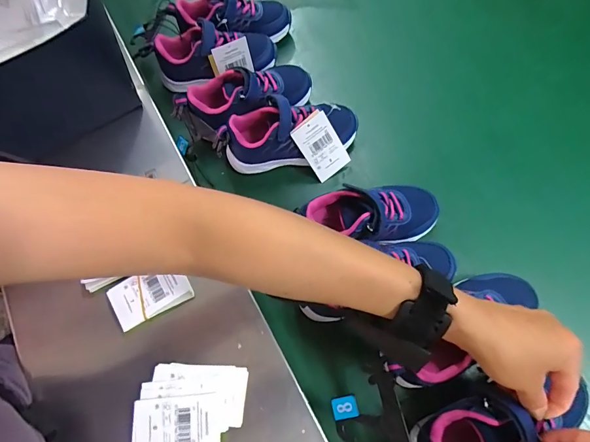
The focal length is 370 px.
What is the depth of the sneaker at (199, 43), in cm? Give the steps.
Edges: (160, 74), (273, 43)
Actual size across the line of sight ≈ 16.5 cm
Size in pixels = √((273 - 160)² + (74 - 43)²) = 117 px
Distance from the camera = focal length · actual size / size in pixels = 370 · 16.5 / 117 = 52.2 cm
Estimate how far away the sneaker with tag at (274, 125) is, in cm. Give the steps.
Edges: (226, 141), (357, 121)
Actual size across the line of sight ≈ 16.7 cm
Size in pixels = √((357 - 226)² + (141 - 121)²) = 133 px
Distance from the camera = focal length · actual size / size in pixels = 370 · 16.7 / 133 = 46.5 cm
